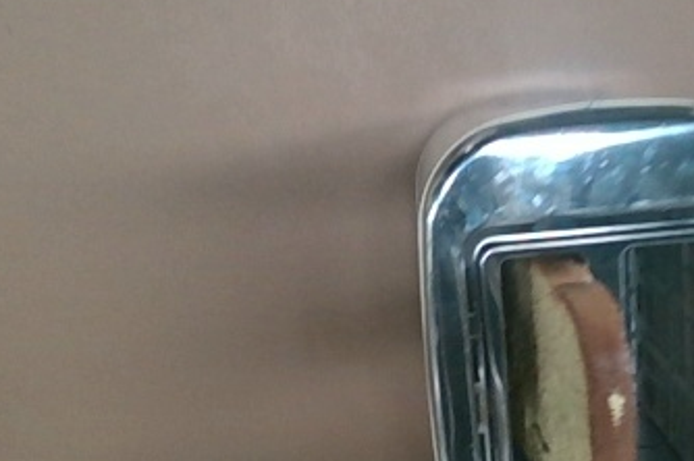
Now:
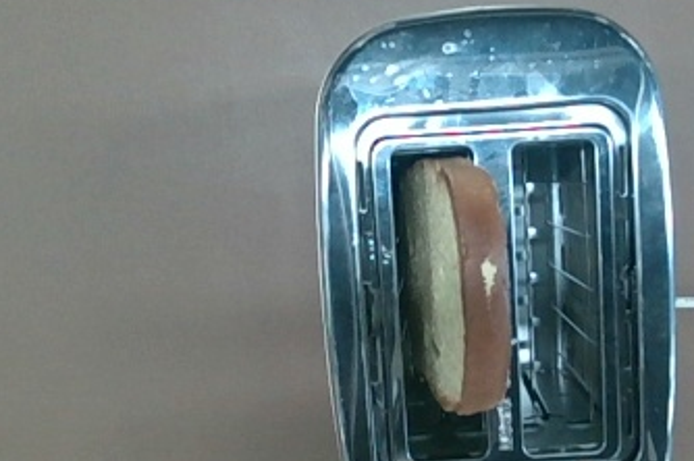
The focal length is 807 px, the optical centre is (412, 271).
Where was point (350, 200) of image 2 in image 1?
[459, 307]
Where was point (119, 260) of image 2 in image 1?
[188, 308]
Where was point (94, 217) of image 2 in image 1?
[161, 266]
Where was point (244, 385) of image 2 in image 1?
[318, 423]
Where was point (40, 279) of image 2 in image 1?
[110, 329]
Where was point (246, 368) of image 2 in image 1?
[320, 407]
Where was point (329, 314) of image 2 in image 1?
[438, 414]
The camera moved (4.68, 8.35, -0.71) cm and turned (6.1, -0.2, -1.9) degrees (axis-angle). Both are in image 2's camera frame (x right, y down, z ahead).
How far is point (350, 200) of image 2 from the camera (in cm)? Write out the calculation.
Match in image 1: (459, 307)
Lens distortion: small
Corrected for the turn = (459, 307) rotated by (-6.1, 0.2, 1.9) degrees = (460, 395)
Shift in y = 395 − 200 = 195 px
Pixels from centre = 395 − 271 = 124 px
Depth = (focal length × move down − pixels from centre × move ahead) / shift = (807 × 8.35 − 124 × (-0.71)) / 195 = (6738.45 − (-88.04)) / 195 = 6826.49 / 195 = 35.0 cm
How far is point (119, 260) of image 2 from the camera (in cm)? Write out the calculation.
Match in image 1: (188, 308)
Lens distortion: small
Corrected for the turn = (188, 308) rotated by (-6.1, 0.2, 1.9) degrees = (186, 387)
Shift in y = 387 − 260 = 127 px
Pixels from centre = 387 − 271 = 116 px
Depth = (focal length × move down − pixels from centre × move ahead) / shift = (807 × 8.35 − 116 × (-0.71)) / 127 = (6738.45 − (-82.36)) / 127 = 6820.81 / 127 = 53.7 cm
